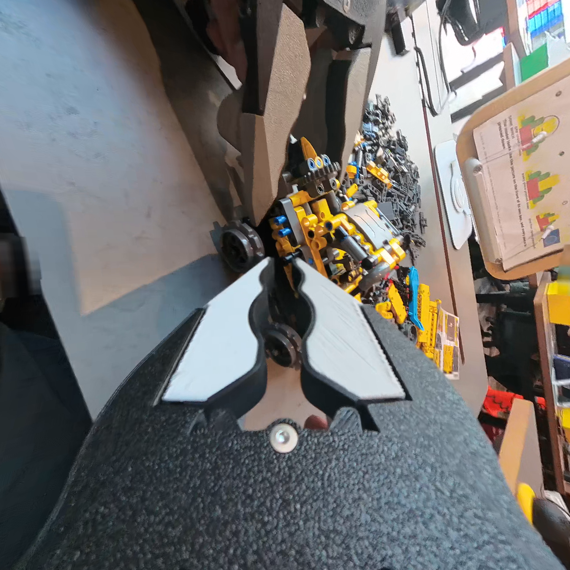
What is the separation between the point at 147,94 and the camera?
0.154 meters

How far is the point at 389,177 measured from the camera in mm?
334

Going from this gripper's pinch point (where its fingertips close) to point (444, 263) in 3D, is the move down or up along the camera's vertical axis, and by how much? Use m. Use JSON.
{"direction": "up", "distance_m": 0.030}

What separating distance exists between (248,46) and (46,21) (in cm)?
11.5

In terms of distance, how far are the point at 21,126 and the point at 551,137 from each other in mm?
601

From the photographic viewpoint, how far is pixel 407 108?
0.407m

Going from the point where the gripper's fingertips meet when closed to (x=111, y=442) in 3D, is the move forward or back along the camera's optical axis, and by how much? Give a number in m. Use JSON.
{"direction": "back", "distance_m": 0.099}

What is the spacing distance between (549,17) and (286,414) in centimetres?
318.1

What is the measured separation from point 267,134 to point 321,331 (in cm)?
10.3

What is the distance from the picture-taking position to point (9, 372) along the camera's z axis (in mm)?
139

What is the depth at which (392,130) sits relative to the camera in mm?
368

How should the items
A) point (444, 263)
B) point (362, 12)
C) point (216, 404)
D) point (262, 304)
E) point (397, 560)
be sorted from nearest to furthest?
point (397, 560), point (216, 404), point (262, 304), point (362, 12), point (444, 263)

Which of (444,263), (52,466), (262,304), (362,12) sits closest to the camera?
(262,304)

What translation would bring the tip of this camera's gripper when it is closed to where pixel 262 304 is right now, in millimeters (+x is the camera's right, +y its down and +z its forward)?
(-9, 22, -51)

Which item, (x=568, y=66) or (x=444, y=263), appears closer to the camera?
(x=568, y=66)

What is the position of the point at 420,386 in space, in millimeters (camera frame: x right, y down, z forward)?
(38, 28, 67)

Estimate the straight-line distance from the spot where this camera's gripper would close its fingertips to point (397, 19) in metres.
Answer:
0.441

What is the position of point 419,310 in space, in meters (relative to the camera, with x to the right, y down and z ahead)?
(0.207, 0.039, 0.367)

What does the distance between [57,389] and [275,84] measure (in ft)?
0.660

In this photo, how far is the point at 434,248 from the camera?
453 mm

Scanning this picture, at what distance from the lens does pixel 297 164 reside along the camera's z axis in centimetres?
17.4

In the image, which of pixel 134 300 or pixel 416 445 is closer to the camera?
pixel 416 445

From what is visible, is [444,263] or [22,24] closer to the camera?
[22,24]

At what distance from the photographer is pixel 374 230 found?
152 mm

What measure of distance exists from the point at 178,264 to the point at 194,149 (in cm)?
8.4

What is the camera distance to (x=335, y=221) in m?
0.143

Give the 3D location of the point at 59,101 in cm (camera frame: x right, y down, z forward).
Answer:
(-11.9, -9.7, 12.6)
